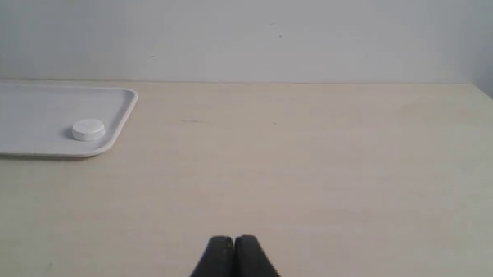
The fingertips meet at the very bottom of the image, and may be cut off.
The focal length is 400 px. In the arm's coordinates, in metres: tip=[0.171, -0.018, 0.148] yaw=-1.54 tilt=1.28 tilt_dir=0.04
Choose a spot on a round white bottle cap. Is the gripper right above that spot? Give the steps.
Round white bottle cap: pixel (88, 129)
Spot straight below the gripper: below the image
Offset right in the image ≈ -0.181 m
Offset up in the image ≈ 0.363 m
Image right, in the arm's axes = (cos(yaw), sin(yaw)) = (cos(-1.54), sin(-1.54)) = (0.031, -1.000)
Image up, in the arm's axes = (-sin(yaw), cos(yaw)) = (1.000, 0.031)
Move = offset right × image right + offset up × image up = -0.181 × (0.031, -1.000) + 0.363 × (1.000, 0.031) = (0.357, 0.192) m
New position = tip + move = (0.171, -0.018) + (0.357, 0.192) = (0.528, 0.174) m
Distance to move = √(0.357² + 0.192²) = 0.405 m
Lined up (within 0.02 m)? 0.405 ≥ 0.02, so no
